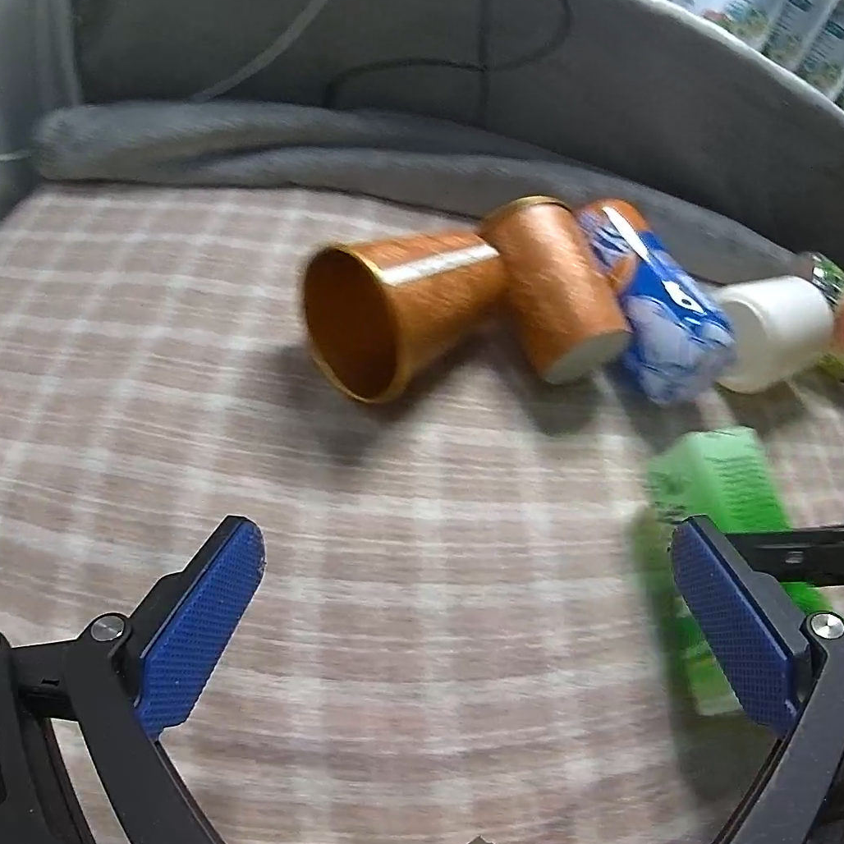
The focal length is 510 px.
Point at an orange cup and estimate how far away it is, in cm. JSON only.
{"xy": [420, 314], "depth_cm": 19.8}
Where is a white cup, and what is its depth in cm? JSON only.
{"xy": [781, 321], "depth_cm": 26.8}
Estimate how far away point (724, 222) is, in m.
0.38
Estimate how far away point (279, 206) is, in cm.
30.0
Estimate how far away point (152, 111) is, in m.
0.27
